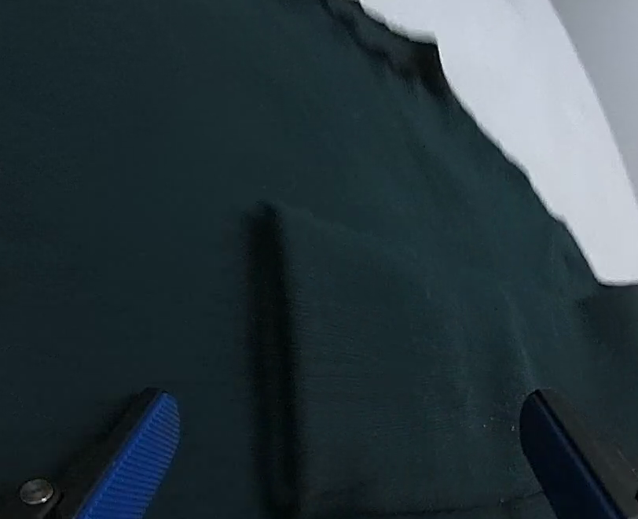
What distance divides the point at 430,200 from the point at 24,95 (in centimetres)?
18.3

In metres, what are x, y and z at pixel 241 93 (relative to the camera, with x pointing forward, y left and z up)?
(0.165, 0.028, 0.059)

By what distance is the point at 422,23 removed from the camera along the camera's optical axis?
0.332 m

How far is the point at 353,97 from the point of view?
21.7 cm

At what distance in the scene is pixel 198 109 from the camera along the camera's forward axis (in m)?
0.149

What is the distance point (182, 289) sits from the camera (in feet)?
0.431

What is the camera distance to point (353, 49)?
23.3 centimetres

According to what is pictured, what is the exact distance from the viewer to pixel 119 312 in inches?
4.61

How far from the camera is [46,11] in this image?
117 millimetres

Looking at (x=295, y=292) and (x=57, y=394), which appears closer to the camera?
(x=57, y=394)

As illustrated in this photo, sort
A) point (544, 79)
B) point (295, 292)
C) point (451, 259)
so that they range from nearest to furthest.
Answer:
point (295, 292) < point (451, 259) < point (544, 79)

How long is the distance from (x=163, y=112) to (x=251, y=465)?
4.21 inches

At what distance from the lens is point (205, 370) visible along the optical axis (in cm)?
12.8

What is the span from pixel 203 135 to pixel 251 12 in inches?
2.91

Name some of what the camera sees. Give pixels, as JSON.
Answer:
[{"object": "folded-in sleeve", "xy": [423, 344]}]

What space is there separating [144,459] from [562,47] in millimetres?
935

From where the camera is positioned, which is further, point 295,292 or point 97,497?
point 295,292

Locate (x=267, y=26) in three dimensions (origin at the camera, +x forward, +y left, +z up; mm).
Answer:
(188, 23, 99)
